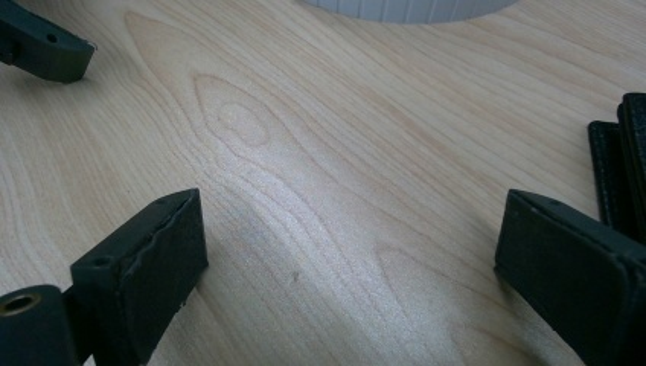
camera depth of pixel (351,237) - 9.9 centimeters.
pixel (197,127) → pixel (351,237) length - 6.8 centimeters.
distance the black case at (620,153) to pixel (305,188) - 10.5 centimeters.
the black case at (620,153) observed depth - 10.9 centimeters.
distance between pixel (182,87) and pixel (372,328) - 11.0 centimeters.
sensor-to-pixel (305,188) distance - 10.7 centimeters.
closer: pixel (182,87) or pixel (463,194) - Pixel (463,194).
